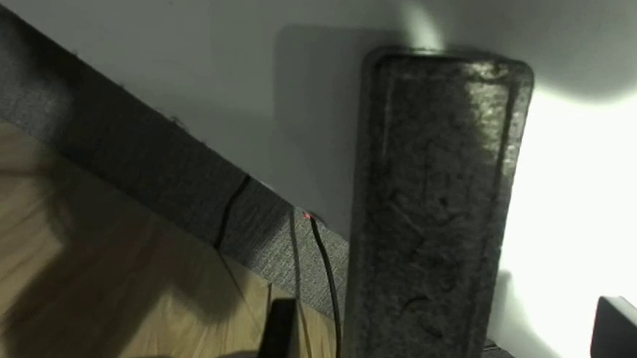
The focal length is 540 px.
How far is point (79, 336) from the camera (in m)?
0.66
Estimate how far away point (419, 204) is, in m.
0.17
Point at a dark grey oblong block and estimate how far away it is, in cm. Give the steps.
Pixel: (444, 100)
Endpoints: (353, 221), (503, 234)
Apparent span = sqrt((503 - 353)^2 + (234 - 221)^2) = 151 px
True span ≈ 4.9 cm
Distance = focal length * true span / apparent span = 540 * 4.9 / 151 = 17.5 cm
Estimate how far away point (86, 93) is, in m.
1.05
